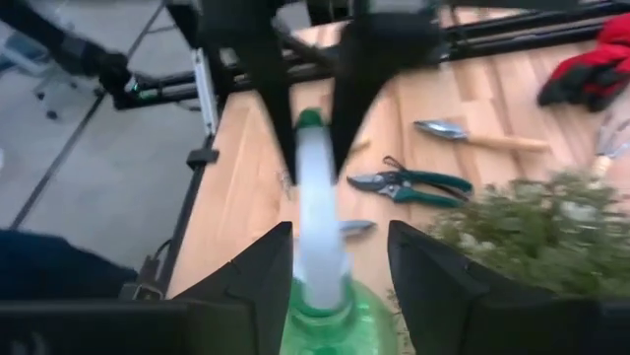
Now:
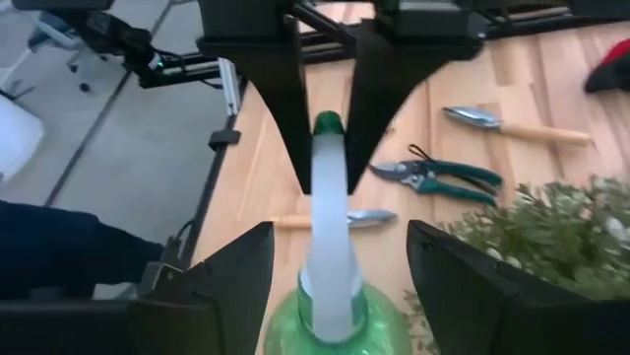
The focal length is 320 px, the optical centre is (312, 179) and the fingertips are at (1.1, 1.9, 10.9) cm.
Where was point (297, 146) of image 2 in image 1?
[284, 138]
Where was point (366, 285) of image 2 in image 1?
[354, 280]
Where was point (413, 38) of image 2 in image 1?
[387, 32]
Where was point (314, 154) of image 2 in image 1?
[299, 146]
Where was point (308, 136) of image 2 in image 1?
[291, 131]
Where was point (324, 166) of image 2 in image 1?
[309, 156]
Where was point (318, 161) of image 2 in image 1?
[303, 152]
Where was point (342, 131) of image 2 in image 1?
[326, 123]
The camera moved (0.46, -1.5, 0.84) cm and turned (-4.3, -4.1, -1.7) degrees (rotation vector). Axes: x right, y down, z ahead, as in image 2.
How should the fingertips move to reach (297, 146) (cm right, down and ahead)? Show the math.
In image 1: (284, 138)
Lens distortion: small
Without the rotation = (284, 138) rotated by (4.3, 4.1, 1.7) degrees = (308, 113)
Shift in y = 113 - 146 = -33 px
Pixels from centre = 113 - 179 = -66 px
Depth = (focal length * move down - pixels from centre * move ahead) / shift = (320 * (-1.5) - (-66) * 0.84) / (-33) = (-480 - (-55.44)) / (-33) = -424.56 / (-33) = 12.9 cm
Right of the camera = (x - centre x) * depth / focal length = (297 - 312) * 12.9 / 320 = -0.6 cm
Down from the camera = (y - centre y) * depth / focal length = (146 - 179) * 12.9 / 320 = -1.3 cm
Offset = (right, down, depth) - fingertips = (-0.6, -1.3, 12.9) - (1.1, 1.9, 10.9) = (-1.7, -3.2, 2.0) cm
Is that point where the fingertips would close? no
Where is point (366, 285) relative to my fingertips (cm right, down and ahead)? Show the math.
In image 1: (354, 280)
Lens distortion: small
Without the rotation = (354, 280) rotated by (4.3, 4.1, 1.7) degrees = (374, 257)
Shift in y = 257 - 285 = -28 px
Pixels from centre = 257 - 179 = 78 px
Depth = (focal length * move down - pixels from centre * move ahead) / shift = (320 * (-1.5) - 78 * 0.84) / (-28) = (-480 - 65.52) / (-28) = -545.52 / (-28) = 19.5 cm
Right of the camera = (x - centre x) * depth / focal length = (366 - 312) * 19.5 / 320 = 3.3 cm
Down from the camera = (y - centre y) * depth / focal length = (285 - 179) * 19.5 / 320 = 6.5 cm
Offset = (right, down, depth) - fingertips = (3.3, 6.5, 19.5) - (1.1, 1.9, 10.9) = (2.2, 4.6, 8.6) cm
Is that point where the fingertips would close? no
